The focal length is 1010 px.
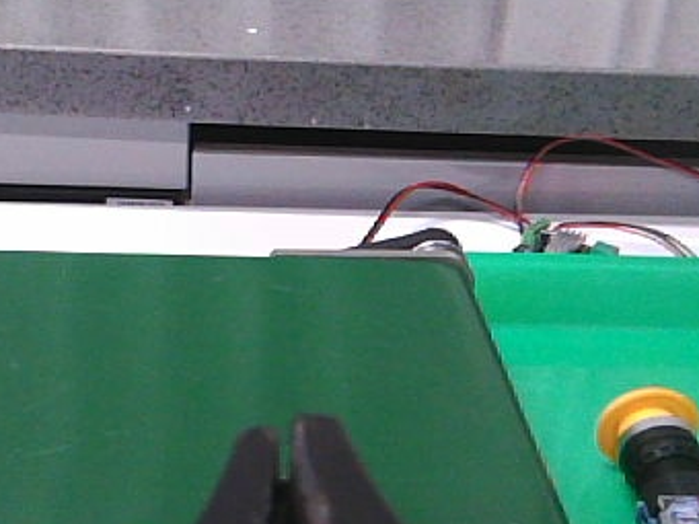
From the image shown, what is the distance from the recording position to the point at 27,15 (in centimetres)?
56.7

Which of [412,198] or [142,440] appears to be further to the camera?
[412,198]

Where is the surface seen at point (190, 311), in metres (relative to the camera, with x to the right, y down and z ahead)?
(-0.057, 0.018, 0.358)

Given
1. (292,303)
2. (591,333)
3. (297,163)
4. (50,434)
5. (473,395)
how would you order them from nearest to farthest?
1. (50,434)
2. (473,395)
3. (292,303)
4. (591,333)
5. (297,163)

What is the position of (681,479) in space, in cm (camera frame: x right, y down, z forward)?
(11.2, 7.4, 35.7)

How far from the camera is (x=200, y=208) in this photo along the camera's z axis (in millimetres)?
582

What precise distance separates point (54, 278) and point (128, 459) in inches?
4.21

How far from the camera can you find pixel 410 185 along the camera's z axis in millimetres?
573

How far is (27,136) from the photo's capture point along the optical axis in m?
0.559

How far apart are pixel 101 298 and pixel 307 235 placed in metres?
0.217

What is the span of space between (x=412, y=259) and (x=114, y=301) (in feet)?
0.390

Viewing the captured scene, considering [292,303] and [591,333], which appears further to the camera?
[591,333]

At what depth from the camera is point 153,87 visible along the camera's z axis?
1.746 ft

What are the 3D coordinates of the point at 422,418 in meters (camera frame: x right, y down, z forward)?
(0.022, 0.048, 0.315)

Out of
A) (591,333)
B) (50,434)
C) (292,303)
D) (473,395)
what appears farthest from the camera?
(591,333)

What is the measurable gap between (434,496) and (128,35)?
0.356 meters

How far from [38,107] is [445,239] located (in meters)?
0.245

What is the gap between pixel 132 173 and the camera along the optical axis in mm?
580

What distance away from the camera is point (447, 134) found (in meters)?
0.588

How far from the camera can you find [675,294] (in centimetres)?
49.5

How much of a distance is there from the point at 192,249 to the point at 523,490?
0.291 meters

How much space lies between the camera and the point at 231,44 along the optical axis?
549 millimetres

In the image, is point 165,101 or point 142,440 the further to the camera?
point 165,101
